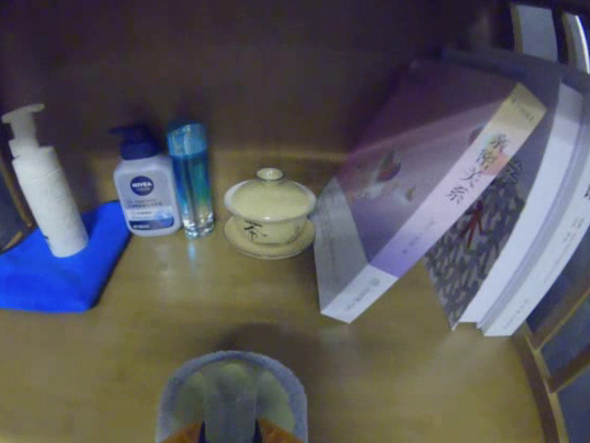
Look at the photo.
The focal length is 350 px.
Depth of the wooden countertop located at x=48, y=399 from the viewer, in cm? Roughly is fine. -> 16cm.
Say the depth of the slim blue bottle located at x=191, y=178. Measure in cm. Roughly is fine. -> Around 30cm.
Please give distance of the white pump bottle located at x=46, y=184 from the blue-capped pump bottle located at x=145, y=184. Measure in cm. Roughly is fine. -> They're about 10cm apart.
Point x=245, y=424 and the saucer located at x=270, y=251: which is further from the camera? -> Looks like the saucer located at x=270, y=251.
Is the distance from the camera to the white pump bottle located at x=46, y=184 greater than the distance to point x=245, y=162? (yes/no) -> no
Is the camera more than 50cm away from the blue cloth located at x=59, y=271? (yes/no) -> no
